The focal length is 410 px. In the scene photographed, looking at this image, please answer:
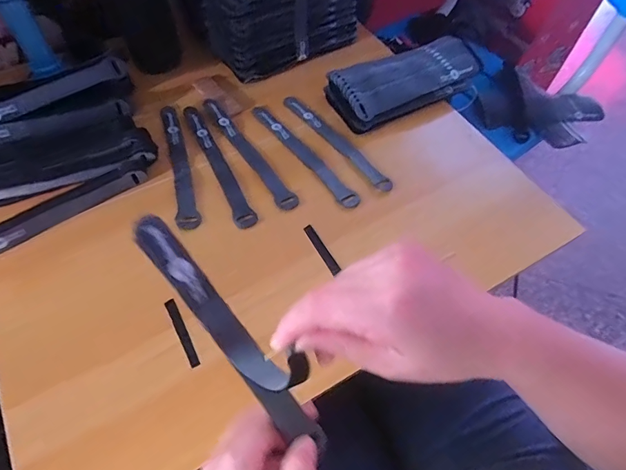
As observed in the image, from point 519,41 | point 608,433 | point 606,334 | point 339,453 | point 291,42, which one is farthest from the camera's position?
point 519,41

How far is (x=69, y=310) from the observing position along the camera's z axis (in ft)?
1.39

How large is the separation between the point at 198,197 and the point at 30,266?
183 mm

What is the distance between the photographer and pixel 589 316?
1.00 m

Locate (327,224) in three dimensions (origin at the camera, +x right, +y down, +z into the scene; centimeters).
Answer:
(1.6, -1.2, 46.5)

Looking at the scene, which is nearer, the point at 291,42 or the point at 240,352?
the point at 240,352

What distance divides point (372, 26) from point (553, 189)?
0.73 meters

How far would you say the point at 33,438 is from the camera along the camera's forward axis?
1.156 ft

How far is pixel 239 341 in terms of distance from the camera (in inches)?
10.84

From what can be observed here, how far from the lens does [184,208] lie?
47.1cm

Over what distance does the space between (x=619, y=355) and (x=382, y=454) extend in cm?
25.8

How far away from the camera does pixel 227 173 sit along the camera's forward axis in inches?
19.85

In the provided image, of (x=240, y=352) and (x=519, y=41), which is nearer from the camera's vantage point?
(x=240, y=352)

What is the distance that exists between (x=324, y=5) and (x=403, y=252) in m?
0.54

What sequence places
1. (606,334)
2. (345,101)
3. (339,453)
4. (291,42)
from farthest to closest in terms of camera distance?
1. (606,334)
2. (291,42)
3. (345,101)
4. (339,453)

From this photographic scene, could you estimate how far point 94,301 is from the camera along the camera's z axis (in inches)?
17.21

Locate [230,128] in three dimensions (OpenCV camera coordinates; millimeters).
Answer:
(-111, -141, 550)

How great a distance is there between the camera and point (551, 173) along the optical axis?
121.5cm

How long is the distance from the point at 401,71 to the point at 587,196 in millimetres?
952

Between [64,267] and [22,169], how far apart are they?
0.12 meters

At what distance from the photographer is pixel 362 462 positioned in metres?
0.44

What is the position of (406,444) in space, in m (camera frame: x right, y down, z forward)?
(0.101, 0.225, 0.445)

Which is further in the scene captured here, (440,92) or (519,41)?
(519,41)
